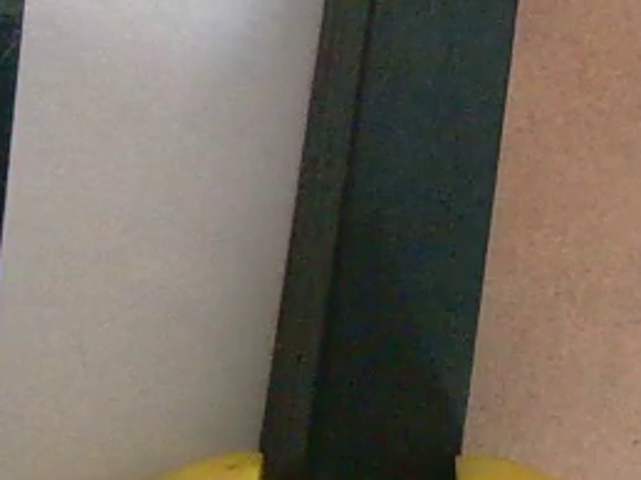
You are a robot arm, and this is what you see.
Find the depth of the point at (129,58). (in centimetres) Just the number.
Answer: 9.6
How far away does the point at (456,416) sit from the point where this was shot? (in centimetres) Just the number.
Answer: 9.6
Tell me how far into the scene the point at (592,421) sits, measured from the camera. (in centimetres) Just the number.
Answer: 11.2
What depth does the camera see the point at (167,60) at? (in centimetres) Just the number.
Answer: 9.7
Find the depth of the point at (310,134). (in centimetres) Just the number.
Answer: 9.9
